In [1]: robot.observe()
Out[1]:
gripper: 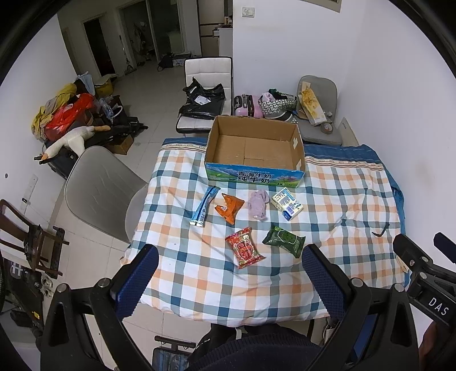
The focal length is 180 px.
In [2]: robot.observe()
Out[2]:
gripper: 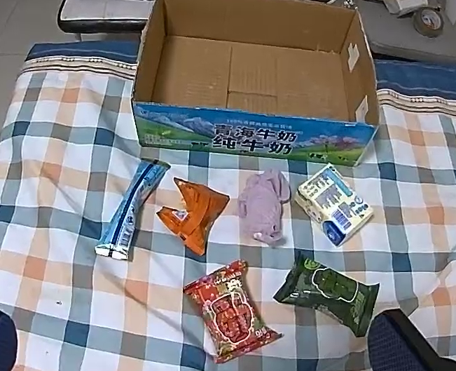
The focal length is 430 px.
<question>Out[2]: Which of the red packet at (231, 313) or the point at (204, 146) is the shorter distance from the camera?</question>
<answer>The red packet at (231, 313) is nearer.</answer>
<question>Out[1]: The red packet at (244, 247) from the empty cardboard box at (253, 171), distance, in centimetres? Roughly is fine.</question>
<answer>approx 25 cm</answer>
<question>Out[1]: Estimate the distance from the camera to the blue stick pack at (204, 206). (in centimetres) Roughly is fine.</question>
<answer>I'd estimate 57 cm.</answer>
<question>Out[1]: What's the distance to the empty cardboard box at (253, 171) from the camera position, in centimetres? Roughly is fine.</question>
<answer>That's 57 cm.</answer>
